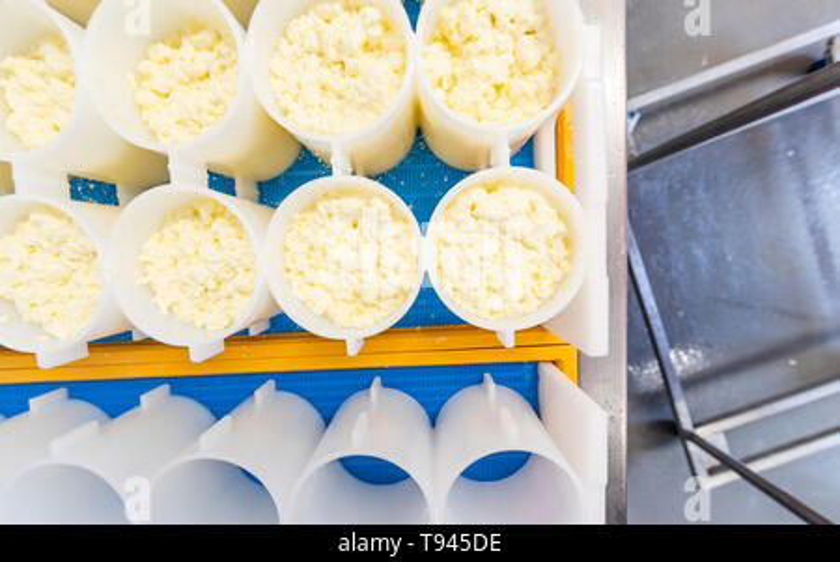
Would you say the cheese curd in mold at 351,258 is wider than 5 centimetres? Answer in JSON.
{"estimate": true}

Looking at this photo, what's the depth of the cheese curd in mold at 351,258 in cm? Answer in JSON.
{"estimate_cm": 42.6}

